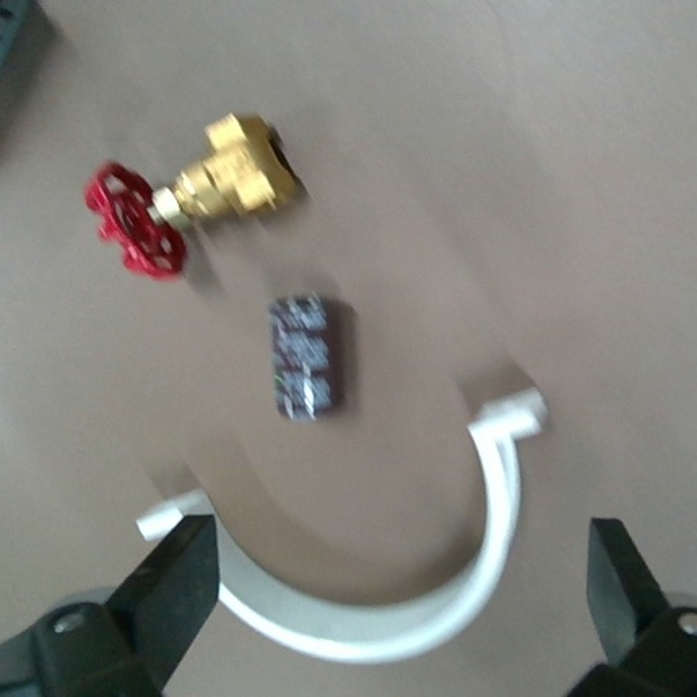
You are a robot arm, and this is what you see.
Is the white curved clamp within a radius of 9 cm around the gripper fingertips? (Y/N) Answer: N
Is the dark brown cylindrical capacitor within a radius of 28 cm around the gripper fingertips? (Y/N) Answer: Y
